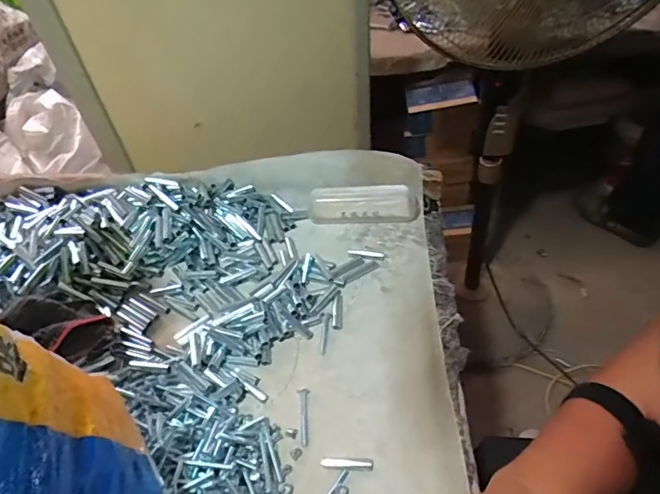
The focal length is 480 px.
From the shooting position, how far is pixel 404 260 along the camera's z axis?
0.60 meters

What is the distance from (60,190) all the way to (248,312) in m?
0.38

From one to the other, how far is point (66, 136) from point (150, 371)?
2.020 ft

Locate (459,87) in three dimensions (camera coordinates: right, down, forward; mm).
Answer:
(362, -446, 1326)

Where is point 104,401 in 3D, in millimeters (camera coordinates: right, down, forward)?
(-165, 114, 350)

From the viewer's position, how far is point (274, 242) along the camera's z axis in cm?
63.2

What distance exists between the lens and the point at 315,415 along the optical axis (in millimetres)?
477

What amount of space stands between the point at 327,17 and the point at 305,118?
24.4 centimetres

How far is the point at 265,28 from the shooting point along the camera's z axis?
2.586 ft

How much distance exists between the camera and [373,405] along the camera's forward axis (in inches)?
18.83

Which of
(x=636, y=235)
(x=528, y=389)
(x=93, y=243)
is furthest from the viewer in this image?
(x=636, y=235)

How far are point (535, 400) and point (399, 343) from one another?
33.39 inches

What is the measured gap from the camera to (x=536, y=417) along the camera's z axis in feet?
3.91

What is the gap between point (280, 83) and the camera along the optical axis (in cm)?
90.1

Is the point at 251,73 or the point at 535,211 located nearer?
the point at 251,73

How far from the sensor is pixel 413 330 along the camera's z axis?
53.4 centimetres

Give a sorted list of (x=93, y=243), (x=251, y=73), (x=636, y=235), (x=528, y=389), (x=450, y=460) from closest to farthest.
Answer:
1. (x=450, y=460)
2. (x=93, y=243)
3. (x=251, y=73)
4. (x=528, y=389)
5. (x=636, y=235)

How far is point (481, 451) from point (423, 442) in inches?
5.86

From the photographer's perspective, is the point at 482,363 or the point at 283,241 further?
the point at 482,363

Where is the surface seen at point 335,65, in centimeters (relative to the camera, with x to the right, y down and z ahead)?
(1.0, -32.9, 86.2)

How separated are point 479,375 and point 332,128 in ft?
2.37

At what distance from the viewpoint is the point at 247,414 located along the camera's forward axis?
19.05 inches
